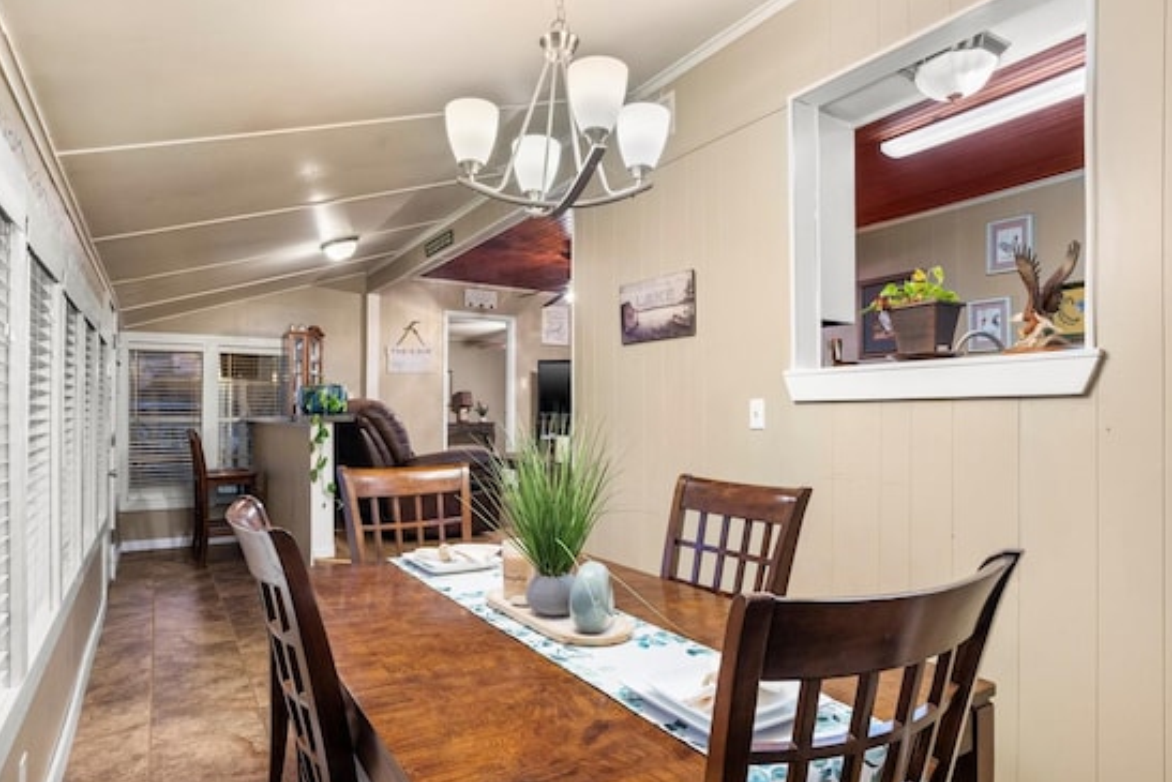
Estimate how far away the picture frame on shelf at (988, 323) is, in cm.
441.8
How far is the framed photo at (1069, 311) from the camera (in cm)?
183.3
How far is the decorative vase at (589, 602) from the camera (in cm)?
136.6
